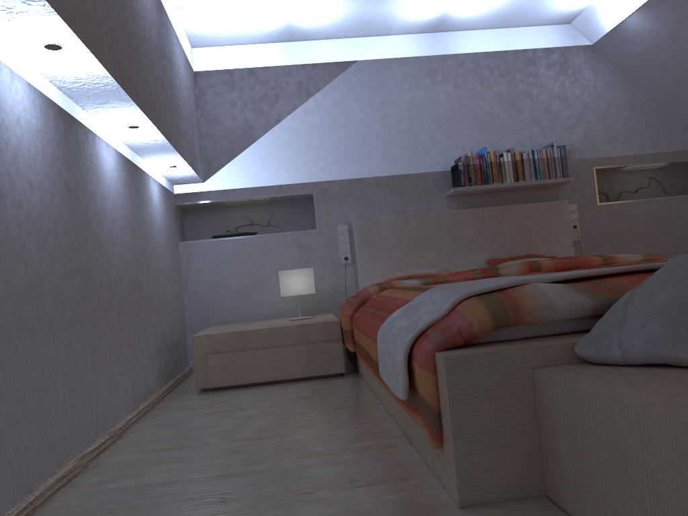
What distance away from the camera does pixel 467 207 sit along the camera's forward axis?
4550 mm

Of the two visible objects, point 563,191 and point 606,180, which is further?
point 606,180

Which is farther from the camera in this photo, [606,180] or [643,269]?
[606,180]

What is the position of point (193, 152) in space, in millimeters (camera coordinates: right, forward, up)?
(-1005, 3971, 701)

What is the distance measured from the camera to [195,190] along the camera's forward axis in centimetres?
438

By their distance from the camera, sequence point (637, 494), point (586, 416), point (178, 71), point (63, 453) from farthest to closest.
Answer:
point (178, 71) → point (63, 453) → point (586, 416) → point (637, 494)

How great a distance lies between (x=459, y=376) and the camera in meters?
1.42

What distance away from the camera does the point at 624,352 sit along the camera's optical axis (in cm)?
133

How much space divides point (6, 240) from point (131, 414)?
1.28 metres

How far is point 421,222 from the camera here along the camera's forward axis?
14.5 feet

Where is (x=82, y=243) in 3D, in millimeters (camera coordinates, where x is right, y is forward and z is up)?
(-1017, 2315, 56)

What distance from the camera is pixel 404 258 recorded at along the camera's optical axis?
438 centimetres

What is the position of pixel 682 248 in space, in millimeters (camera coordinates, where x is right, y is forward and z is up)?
(2660, 4684, 71)

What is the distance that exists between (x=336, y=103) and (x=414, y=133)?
2.08 feet

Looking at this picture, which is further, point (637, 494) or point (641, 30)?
point (641, 30)

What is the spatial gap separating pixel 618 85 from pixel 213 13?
3.13 m

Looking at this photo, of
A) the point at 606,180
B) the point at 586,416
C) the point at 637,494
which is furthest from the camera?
the point at 606,180

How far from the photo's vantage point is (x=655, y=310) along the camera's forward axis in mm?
1348

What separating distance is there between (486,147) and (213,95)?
205 centimetres

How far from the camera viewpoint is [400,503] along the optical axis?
1.47m

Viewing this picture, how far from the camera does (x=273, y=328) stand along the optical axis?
345 cm

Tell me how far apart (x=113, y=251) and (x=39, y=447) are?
111 centimetres

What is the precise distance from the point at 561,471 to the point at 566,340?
12.3 inches
